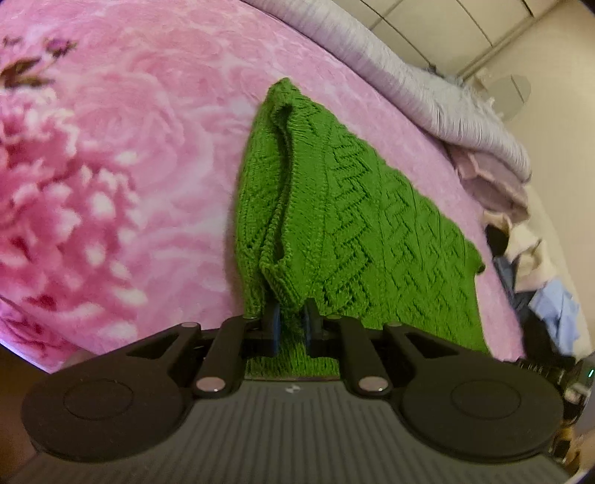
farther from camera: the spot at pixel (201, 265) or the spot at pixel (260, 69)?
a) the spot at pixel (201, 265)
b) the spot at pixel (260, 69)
b)
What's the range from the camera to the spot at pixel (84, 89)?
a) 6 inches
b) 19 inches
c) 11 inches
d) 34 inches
a)
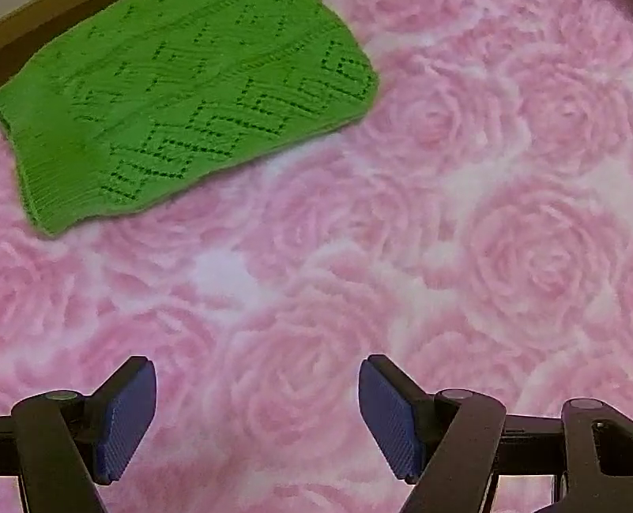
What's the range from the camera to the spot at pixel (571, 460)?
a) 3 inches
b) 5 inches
a)
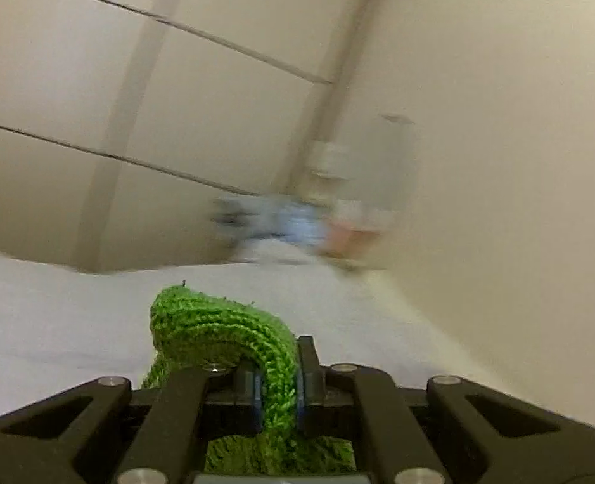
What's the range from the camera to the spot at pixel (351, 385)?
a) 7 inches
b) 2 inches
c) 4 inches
c)
